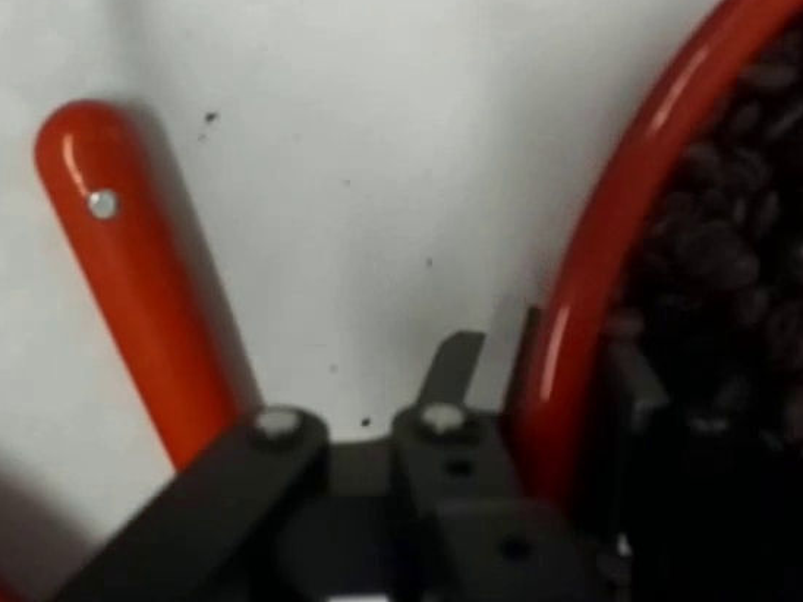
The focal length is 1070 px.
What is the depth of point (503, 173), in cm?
19.0
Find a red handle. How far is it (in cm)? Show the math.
Location: (87, 153)
Opposite edges: (96, 298), (182, 260)
Size in the image = sqrt((182 - 96)^2 + (298 - 260)^2) = 94 px
Real size ≈ 1.5 cm
Depth = focal length * real size / size in the image = 1070 * 1.5 / 94 = 17.1 cm
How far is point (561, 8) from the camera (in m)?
0.185
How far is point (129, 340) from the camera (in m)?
0.179
